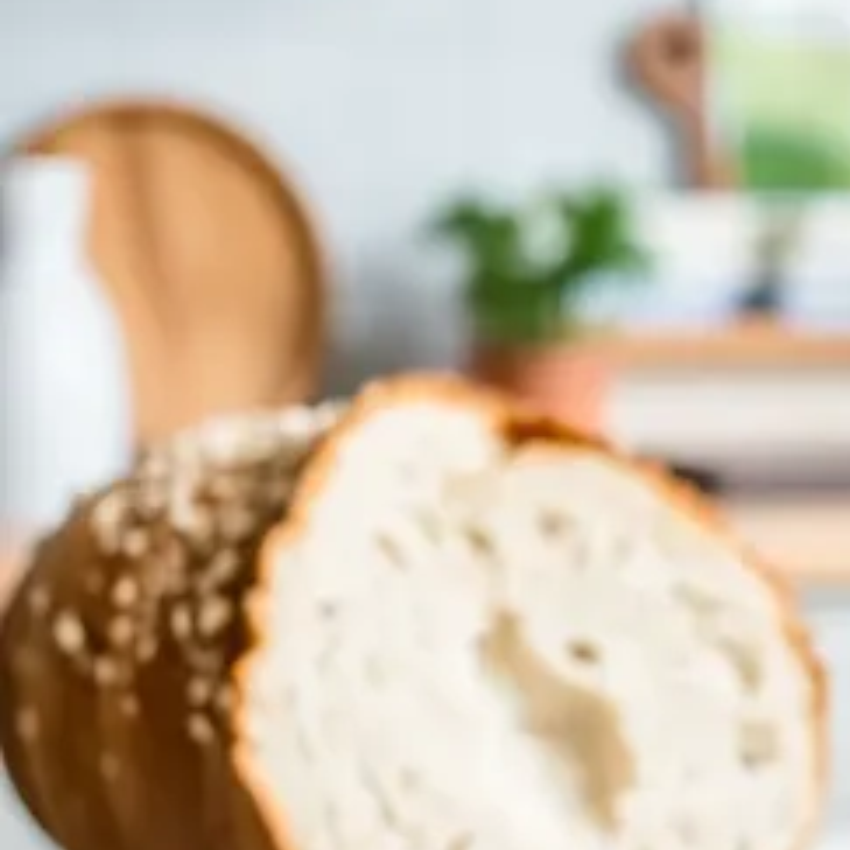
Operator: Please, the length of the terracotta plant pot? Tell me briefly.
Robot: It's 0.10 meters long.
